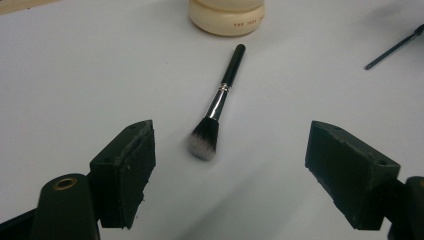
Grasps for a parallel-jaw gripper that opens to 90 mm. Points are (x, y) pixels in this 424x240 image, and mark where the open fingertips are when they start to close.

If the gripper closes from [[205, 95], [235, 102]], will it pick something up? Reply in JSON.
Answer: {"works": true}

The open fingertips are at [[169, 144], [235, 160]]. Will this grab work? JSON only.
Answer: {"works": false, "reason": "off_balance"}

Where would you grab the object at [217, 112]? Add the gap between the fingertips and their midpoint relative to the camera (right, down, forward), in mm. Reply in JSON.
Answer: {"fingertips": [[207, 89], [240, 96]], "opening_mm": 35, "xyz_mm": [12, -27, 218]}

